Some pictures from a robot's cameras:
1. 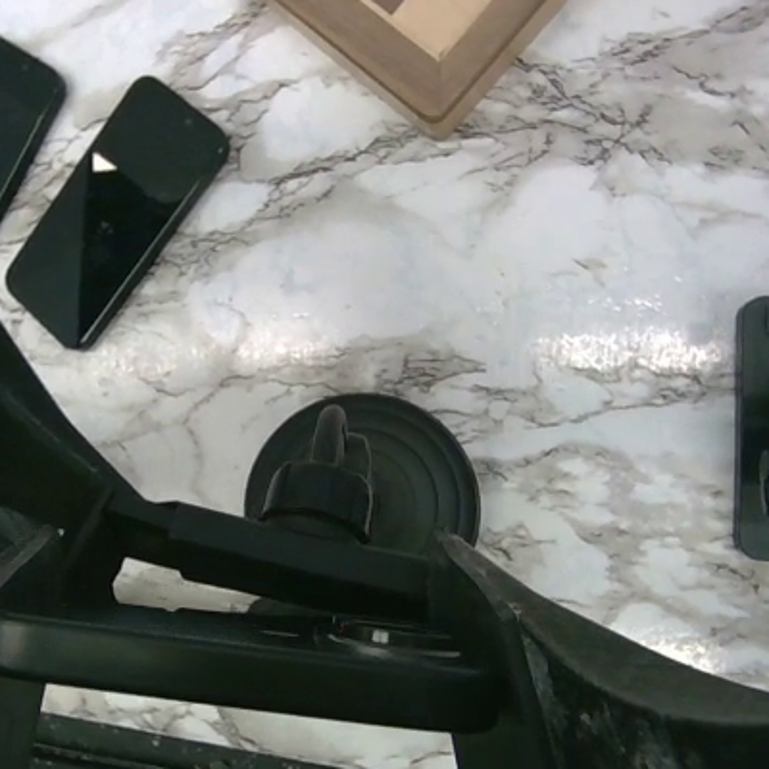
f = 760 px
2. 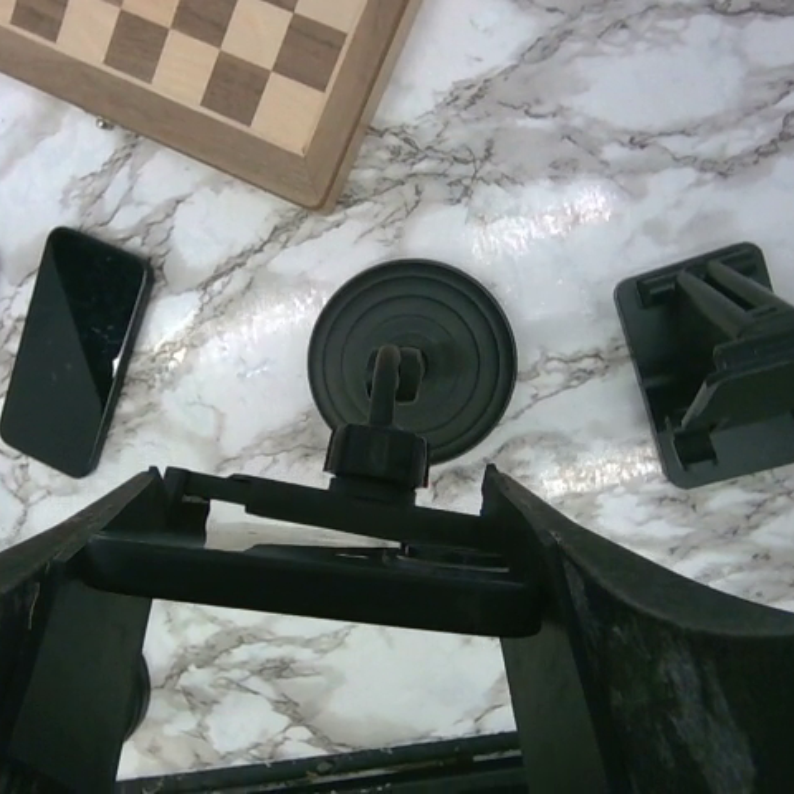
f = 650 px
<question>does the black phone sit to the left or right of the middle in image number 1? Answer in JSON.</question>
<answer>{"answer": "left"}</answer>
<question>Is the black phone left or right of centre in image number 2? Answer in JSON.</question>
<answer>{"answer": "left"}</answer>
